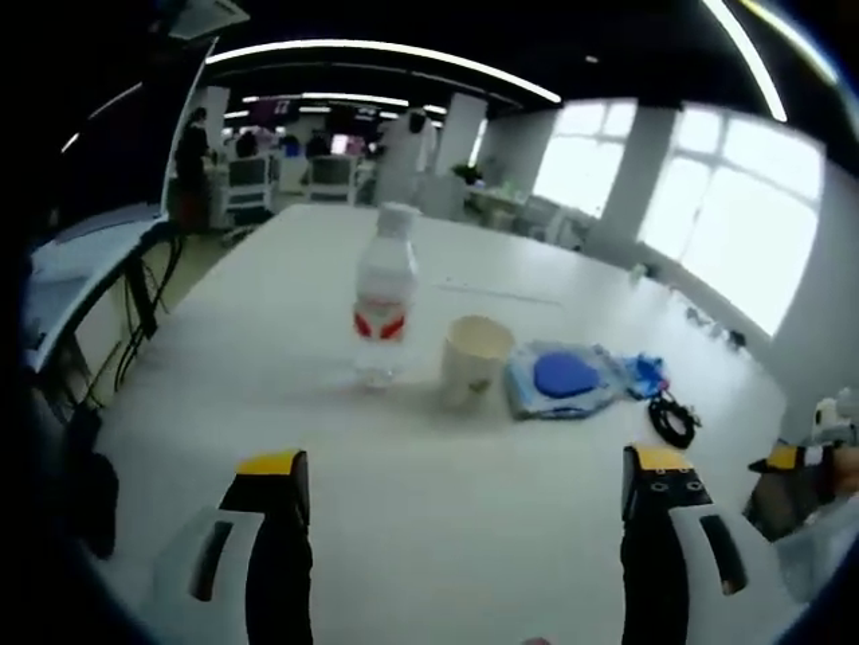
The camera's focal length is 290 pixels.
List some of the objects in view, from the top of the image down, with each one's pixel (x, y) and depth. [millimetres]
green potted plant: [470, 175], 3175 mm
office chair: [332, 178], 2075 mm
office chair: [250, 188], 1822 mm
clear plastic bottle: [387, 270], 218 mm
paper cup: [477, 348], 251 mm
blue wet wipes pack: [542, 379], 346 mm
black cable coil: [663, 405], 376 mm

